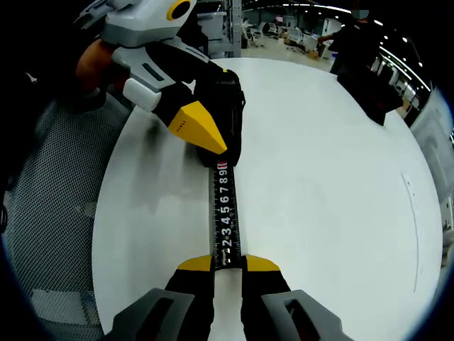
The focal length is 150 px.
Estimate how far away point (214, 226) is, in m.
0.12
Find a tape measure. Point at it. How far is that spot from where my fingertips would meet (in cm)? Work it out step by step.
Where the fingertips would meet: pixel (233, 249), depth ≈ 12.5 cm
Tape measure: pixel (223, 195), depth ≈ 12.8 cm
Ahead = object depth − fingertip depth = 12.8 − 12.5 = 0.3 cm
Right of the fingertips ≈ -0.9 cm
Down from the fingertips ≈ -4.9 cm
Total distance = √(ahead² + right² + down²) = √(0.3² + (-0.9)² + (-4.9)²) = 5.0 cm
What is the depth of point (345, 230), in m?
0.13
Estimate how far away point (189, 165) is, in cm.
17.6
